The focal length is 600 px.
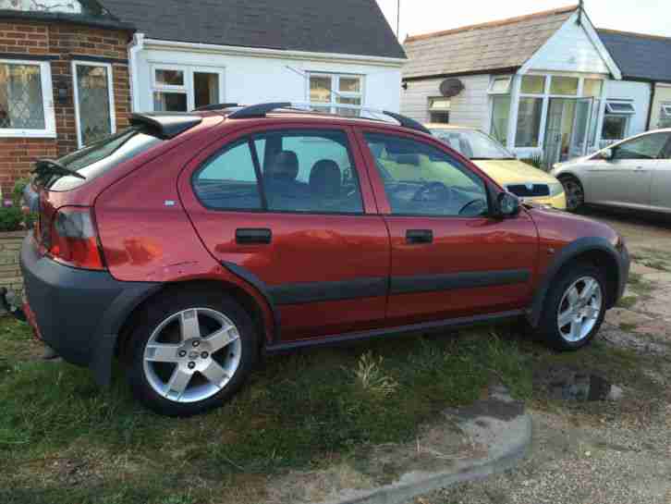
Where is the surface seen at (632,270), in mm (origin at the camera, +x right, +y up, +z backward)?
(3575, -222, -7223)

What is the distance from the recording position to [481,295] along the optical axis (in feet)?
13.4

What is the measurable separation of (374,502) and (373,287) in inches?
51.0

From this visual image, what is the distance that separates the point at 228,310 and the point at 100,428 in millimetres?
895

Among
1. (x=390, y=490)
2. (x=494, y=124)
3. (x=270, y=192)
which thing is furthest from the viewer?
(x=494, y=124)

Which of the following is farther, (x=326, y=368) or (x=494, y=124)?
(x=494, y=124)

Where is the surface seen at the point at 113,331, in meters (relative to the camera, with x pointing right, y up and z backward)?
(-1.11, -0.40, -2.99)

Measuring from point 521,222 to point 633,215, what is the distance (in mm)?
8333

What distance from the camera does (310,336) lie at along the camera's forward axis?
363 centimetres

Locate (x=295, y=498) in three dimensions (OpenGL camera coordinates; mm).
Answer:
(-182, -1118, -2721)

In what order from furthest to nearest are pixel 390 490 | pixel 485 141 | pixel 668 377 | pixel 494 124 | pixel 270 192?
1. pixel 494 124
2. pixel 485 141
3. pixel 668 377
4. pixel 270 192
5. pixel 390 490

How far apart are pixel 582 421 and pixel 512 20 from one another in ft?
49.6

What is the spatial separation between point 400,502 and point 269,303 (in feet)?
4.09

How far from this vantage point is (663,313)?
5.64 metres

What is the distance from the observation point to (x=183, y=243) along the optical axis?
3.08 m

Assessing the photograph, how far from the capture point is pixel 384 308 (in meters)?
3.75

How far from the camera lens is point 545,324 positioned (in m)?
4.46

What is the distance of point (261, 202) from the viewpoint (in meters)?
3.34

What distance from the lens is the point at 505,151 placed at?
9273 millimetres

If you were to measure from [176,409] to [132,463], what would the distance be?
1.36ft

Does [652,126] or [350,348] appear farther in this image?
[652,126]

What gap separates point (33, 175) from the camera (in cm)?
380

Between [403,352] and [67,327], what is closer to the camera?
[67,327]
